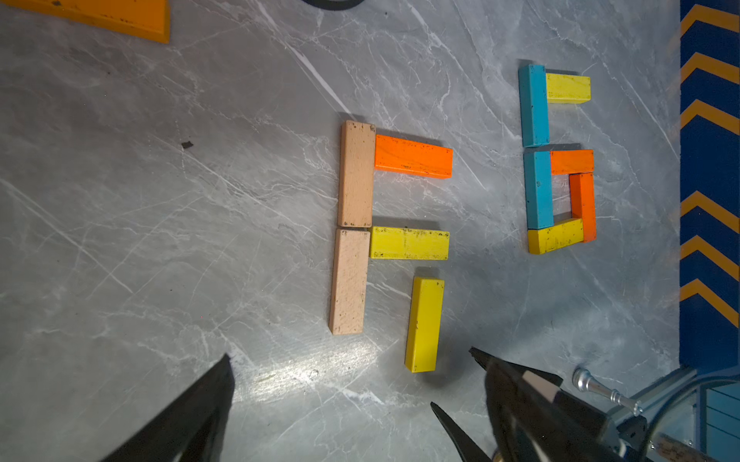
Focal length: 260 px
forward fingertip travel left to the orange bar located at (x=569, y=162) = 274 mm
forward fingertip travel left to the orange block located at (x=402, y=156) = 188 mm
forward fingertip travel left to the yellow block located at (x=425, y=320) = 134 mm
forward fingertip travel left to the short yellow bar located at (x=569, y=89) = 310 mm
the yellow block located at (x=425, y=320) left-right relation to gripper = Right
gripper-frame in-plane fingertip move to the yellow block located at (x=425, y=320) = Right by 65 mm and down by 111 mm
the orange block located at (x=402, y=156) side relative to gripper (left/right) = Right
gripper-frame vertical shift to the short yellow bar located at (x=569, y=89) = Up by 86 mm
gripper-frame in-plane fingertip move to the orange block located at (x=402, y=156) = Right by 39 mm and up by 32 mm
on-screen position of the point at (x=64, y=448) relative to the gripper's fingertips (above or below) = Below
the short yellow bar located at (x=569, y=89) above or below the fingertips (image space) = Above
